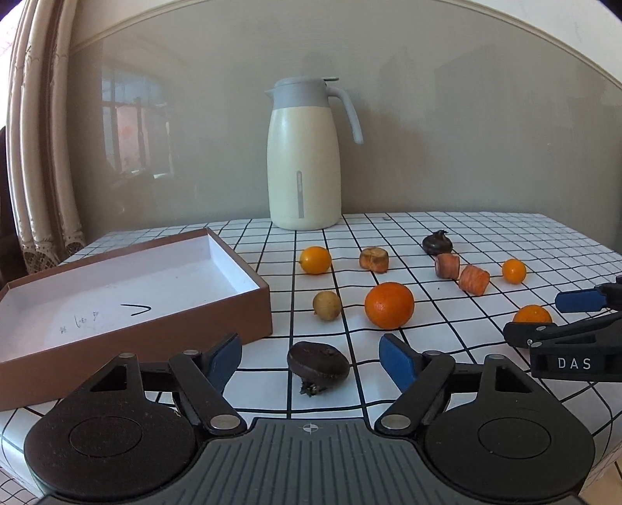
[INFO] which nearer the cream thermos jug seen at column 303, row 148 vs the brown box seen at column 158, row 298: The brown box.
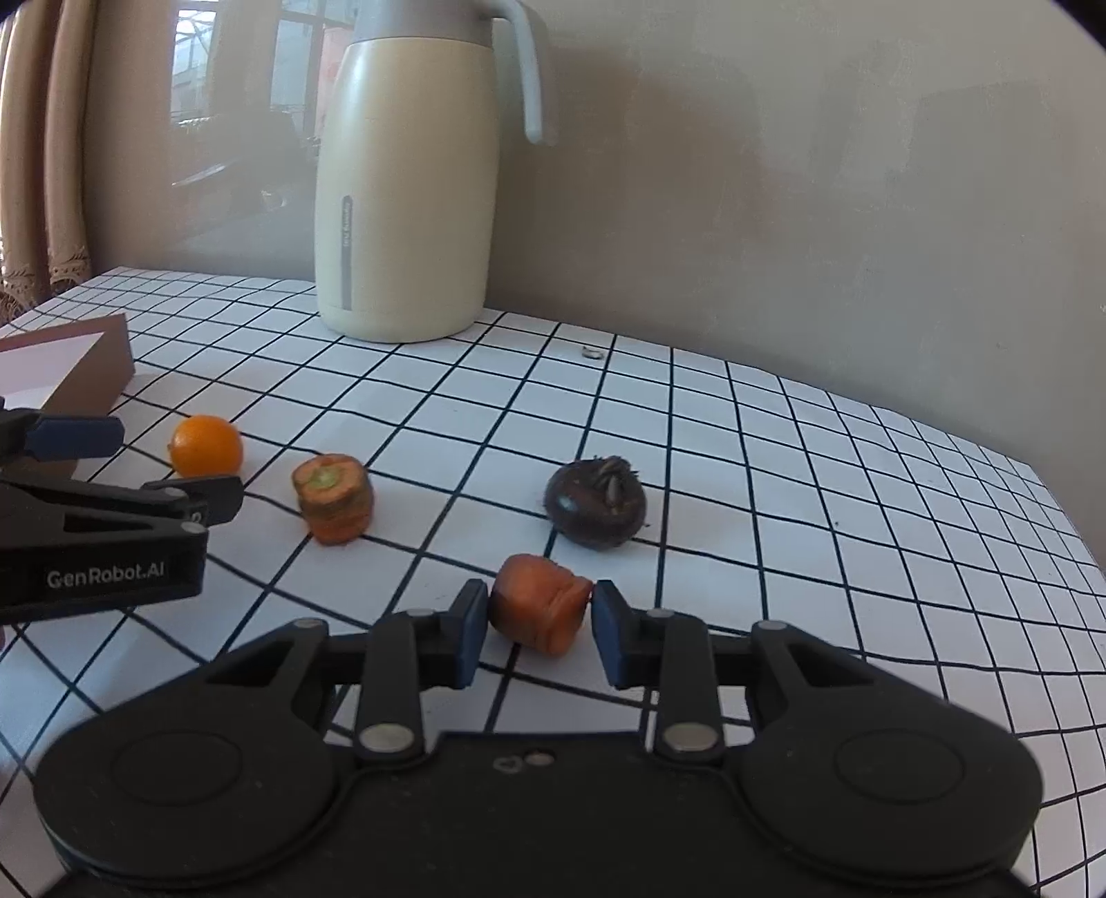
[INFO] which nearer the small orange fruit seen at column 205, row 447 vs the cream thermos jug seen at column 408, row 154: The small orange fruit.
